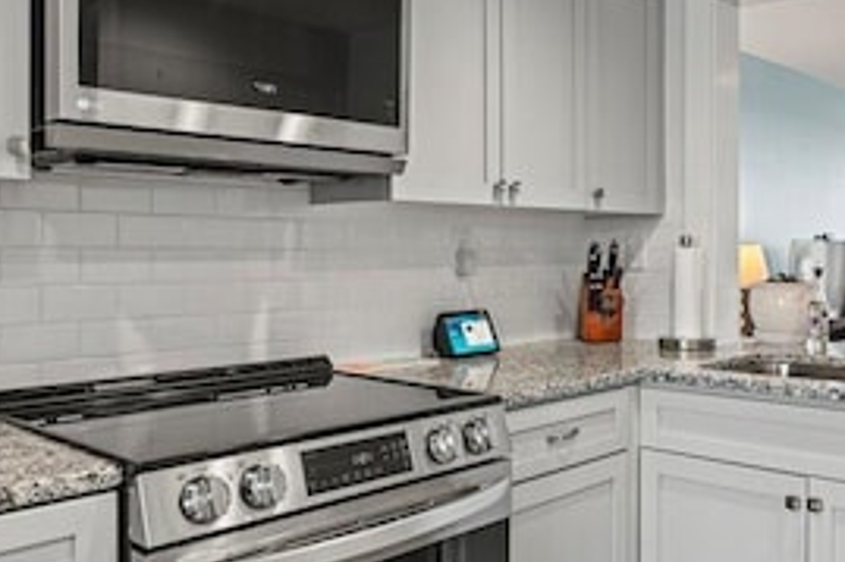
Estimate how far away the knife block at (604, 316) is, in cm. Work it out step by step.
Opposite edges: (600, 280), (600, 344)
Real span ≈ 21.6 cm
Span in pixels = 344 - 280 = 64 px
Focal length ≈ 980 px
Depth = focal length · real span / span in pixels = 980 · 21.6 / 64 = 330.8 cm
